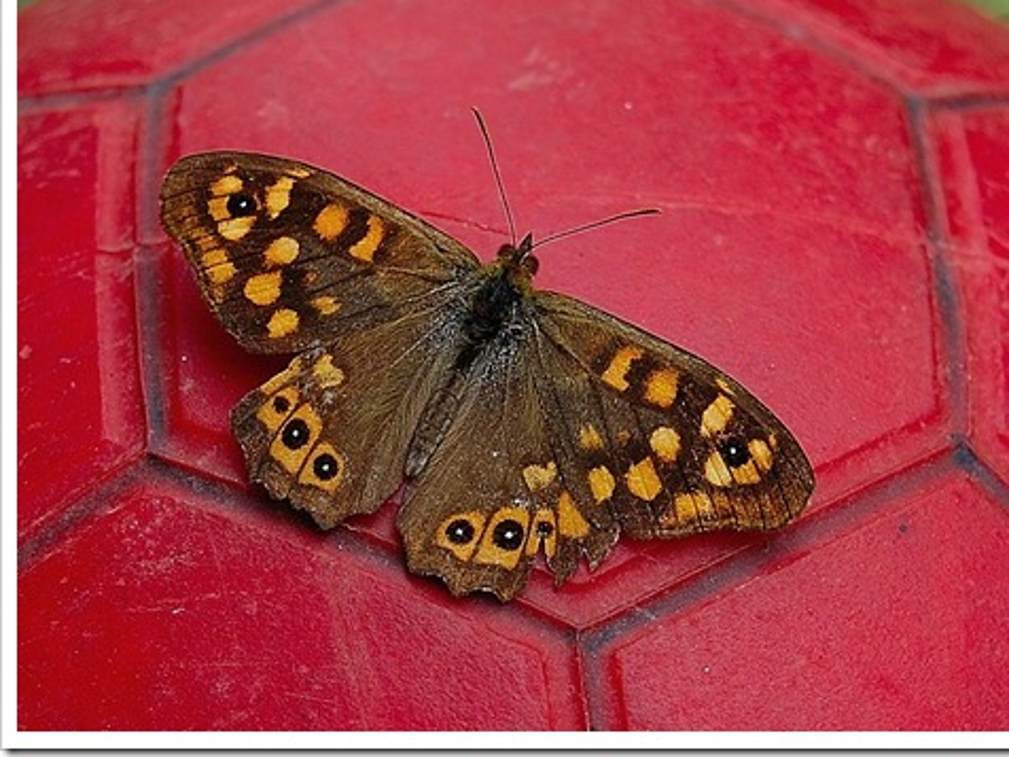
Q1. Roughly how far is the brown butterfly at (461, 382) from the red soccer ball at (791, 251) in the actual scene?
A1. 2.6 cm.

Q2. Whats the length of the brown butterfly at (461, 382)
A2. 4.1 cm.

